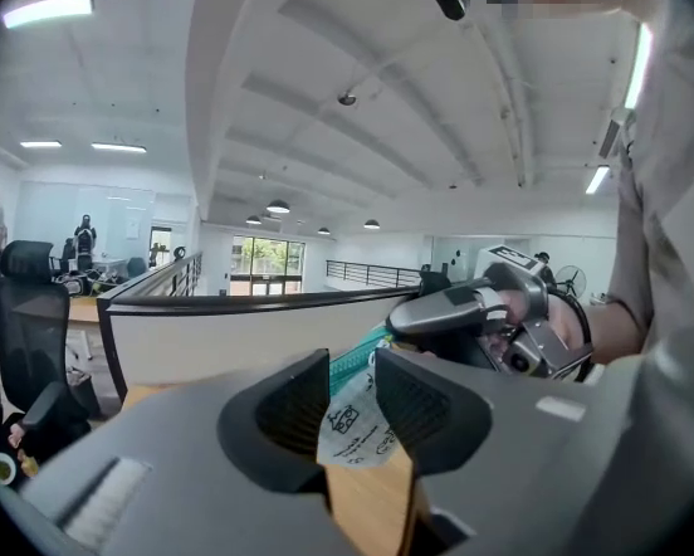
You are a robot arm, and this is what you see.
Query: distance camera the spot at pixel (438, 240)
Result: I'd estimate 6.61 meters.
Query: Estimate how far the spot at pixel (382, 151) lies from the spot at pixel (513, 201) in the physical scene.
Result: Looks like 4.07 meters.
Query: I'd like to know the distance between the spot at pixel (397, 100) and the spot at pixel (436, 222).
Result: My estimate is 4.47 meters.
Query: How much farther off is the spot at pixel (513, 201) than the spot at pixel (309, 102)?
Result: Looks like 1.59 meters.
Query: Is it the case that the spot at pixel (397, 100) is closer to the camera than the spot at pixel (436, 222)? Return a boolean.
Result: true
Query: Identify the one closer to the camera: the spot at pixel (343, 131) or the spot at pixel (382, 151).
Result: It looks like the spot at pixel (343, 131) is nearer.
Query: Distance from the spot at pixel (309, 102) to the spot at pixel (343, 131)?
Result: Estimated: 0.88 meters.
